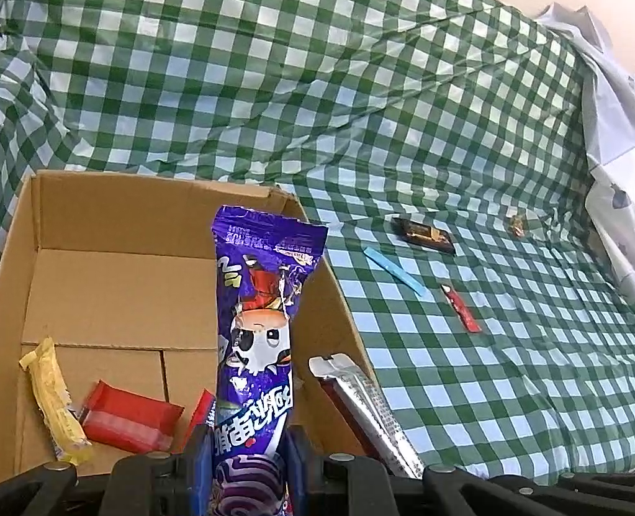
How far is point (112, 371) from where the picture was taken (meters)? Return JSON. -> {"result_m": 0.377}
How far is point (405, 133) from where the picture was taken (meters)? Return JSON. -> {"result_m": 0.864}
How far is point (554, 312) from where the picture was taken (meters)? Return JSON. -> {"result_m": 0.790}
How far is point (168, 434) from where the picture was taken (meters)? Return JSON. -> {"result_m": 0.340}
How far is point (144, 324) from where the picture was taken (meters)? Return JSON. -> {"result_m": 0.431}
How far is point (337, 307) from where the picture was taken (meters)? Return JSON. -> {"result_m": 0.406}
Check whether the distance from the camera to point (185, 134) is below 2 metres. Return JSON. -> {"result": true}
